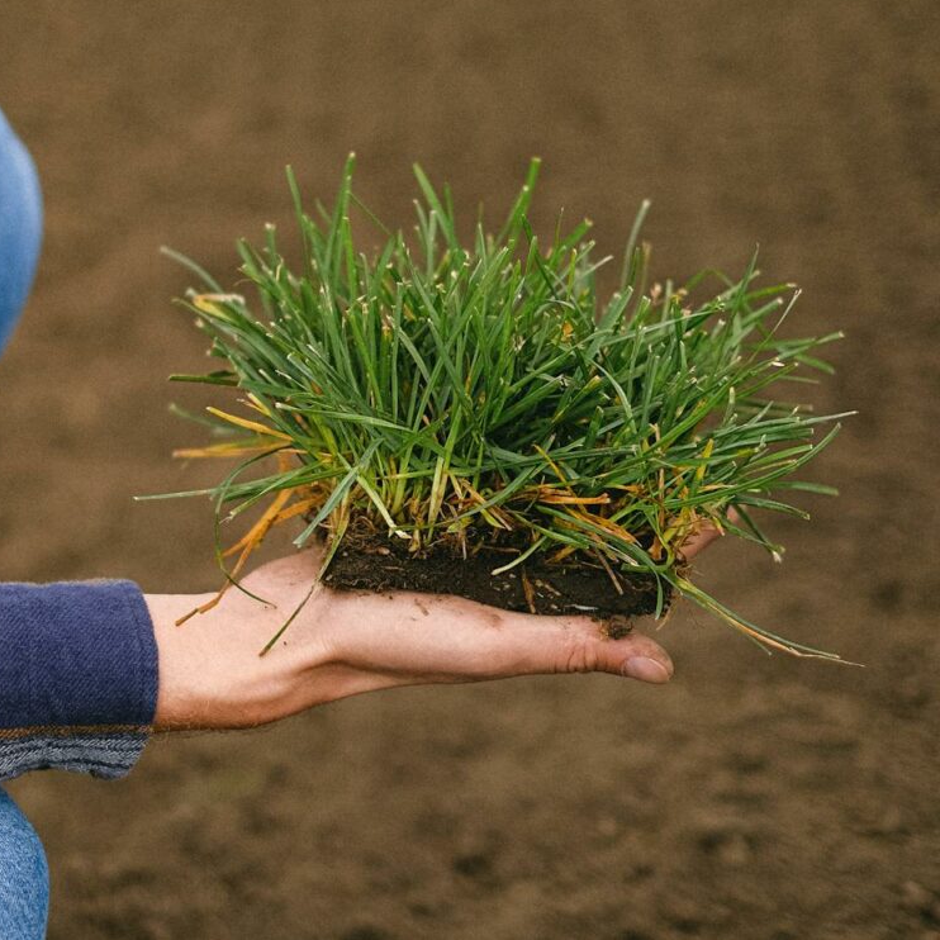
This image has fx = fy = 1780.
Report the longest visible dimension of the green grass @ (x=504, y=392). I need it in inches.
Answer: It measures roughly 7.9 inches.
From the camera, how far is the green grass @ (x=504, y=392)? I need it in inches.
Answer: Maybe 20.6 inches.
